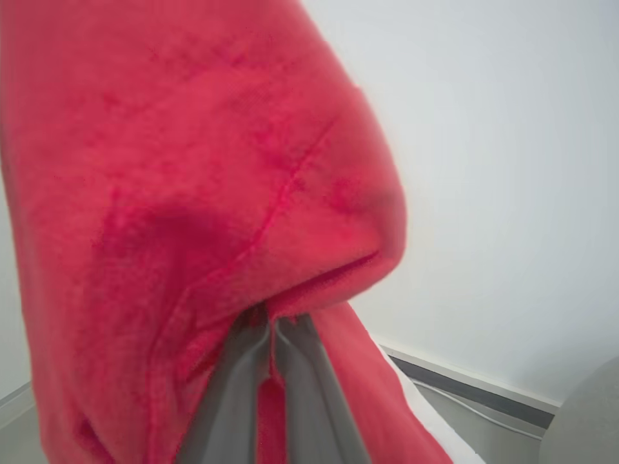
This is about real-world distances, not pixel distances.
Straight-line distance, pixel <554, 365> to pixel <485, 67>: 0.533 metres.
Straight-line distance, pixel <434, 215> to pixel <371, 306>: 0.268 metres.
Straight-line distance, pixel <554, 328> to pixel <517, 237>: 0.182 metres.
